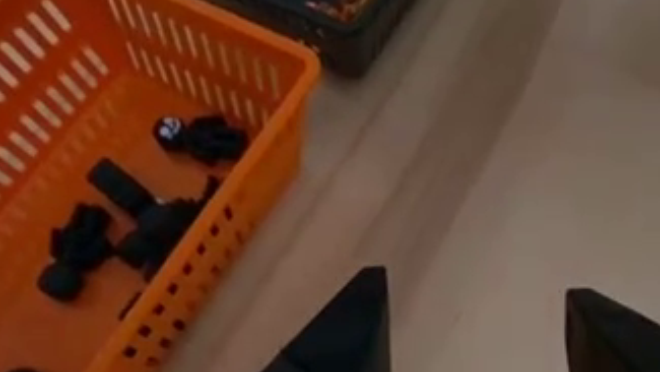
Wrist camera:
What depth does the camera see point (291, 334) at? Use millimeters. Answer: 235
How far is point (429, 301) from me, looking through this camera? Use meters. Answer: 0.232
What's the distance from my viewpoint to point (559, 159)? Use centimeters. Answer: 25.0
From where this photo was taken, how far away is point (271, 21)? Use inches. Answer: 10.1
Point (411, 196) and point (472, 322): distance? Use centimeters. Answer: 5.4
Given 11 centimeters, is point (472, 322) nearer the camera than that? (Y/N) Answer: N
